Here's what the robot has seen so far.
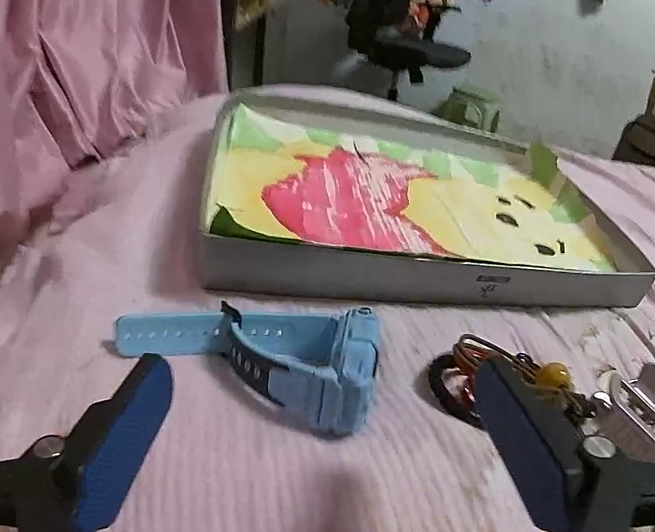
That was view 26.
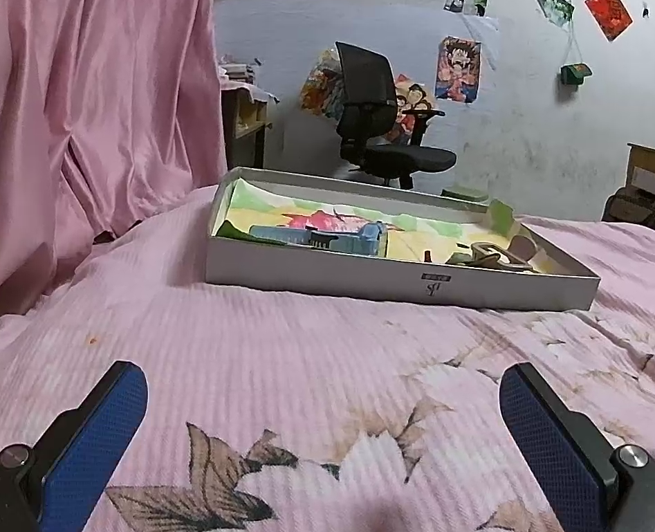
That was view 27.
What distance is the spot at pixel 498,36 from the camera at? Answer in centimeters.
203.7 centimeters
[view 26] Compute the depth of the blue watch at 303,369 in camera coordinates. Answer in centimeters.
14.8 centimeters
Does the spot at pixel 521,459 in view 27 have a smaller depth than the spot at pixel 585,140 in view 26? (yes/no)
yes
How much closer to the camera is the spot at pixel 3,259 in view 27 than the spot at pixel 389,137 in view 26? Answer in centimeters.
11.8 centimeters
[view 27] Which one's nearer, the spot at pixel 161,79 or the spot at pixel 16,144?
the spot at pixel 16,144
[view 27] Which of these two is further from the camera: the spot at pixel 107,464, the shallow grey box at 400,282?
the shallow grey box at 400,282
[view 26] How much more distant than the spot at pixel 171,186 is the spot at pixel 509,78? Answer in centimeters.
174.4 centimeters
